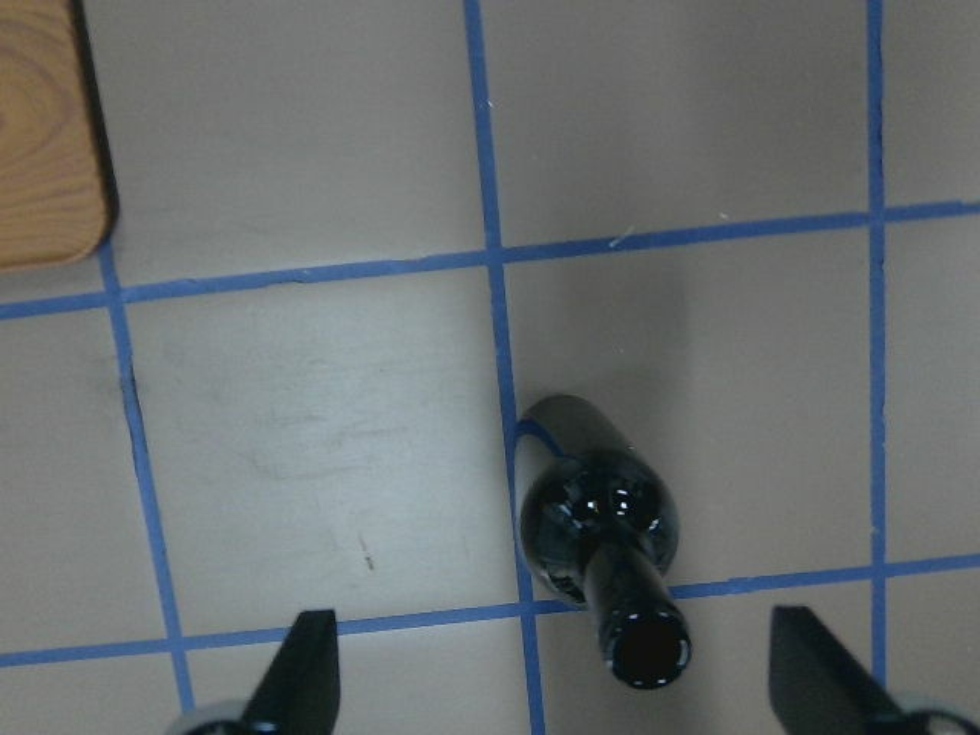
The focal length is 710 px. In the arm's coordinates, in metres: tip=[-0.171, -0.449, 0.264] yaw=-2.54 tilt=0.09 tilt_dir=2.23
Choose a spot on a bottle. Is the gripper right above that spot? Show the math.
Bottle: pixel (597, 512)
Spot straight below the gripper: (512, 379)
Offset right in the picture ≈ 0.029 m
Offset up in the picture ≈ -0.021 m
Picture right, in the arm's axes = (cos(yaw), sin(yaw)) = (cos(-2.54), sin(-2.54)) = (-0.824, -0.566)
Picture up, in the arm's axes = (-sin(yaw), cos(yaw)) = (0.566, -0.824)
Move = offset right · picture right + offset up · picture up = 0.029 · (-0.824, -0.566) + (-0.021) · (0.566, -0.824) = (-0.036, 0.001) m
Target = tip + move = (-0.171, -0.449) + (-0.036, 0.001) = (-0.207, -0.448) m
Length of the move = √((-0.036)² + 0.001²) = 0.036 m
Lined up (within 0.02 m)? 0.036 ≥ 0.02, so no
